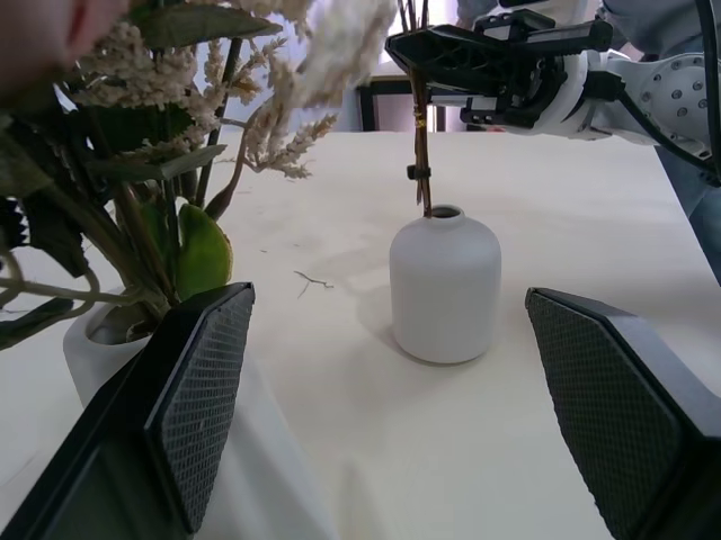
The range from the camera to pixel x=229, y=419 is 8.6 cm.
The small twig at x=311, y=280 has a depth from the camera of 43.8 cm.
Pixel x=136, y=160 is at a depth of 11.2 cm.
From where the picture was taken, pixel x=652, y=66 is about 28.4 cm away.
